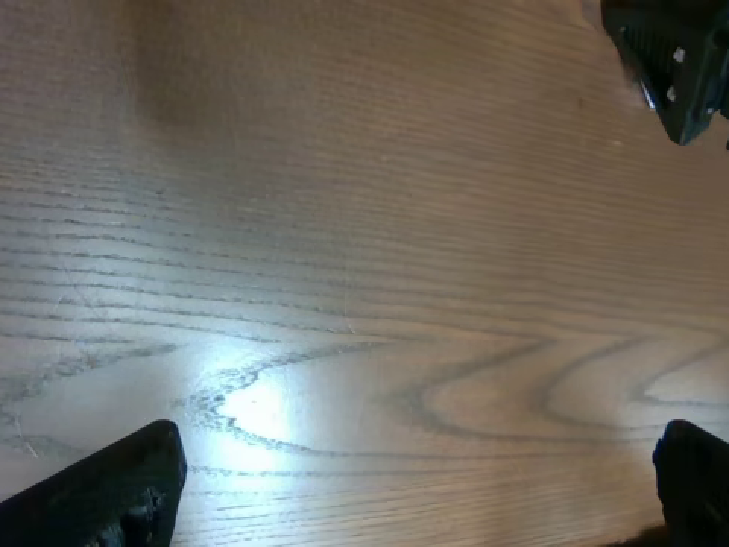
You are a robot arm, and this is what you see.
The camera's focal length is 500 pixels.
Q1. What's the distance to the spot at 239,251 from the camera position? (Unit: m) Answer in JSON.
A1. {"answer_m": 0.23}

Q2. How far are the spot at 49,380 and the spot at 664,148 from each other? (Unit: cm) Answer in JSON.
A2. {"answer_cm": 35}

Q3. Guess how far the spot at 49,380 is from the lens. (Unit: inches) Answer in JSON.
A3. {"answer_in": 9}

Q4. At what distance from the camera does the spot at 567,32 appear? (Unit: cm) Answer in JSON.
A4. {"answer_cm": 25}

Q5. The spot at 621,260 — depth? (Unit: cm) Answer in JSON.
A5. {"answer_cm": 31}

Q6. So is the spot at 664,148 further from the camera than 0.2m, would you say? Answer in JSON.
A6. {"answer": true}

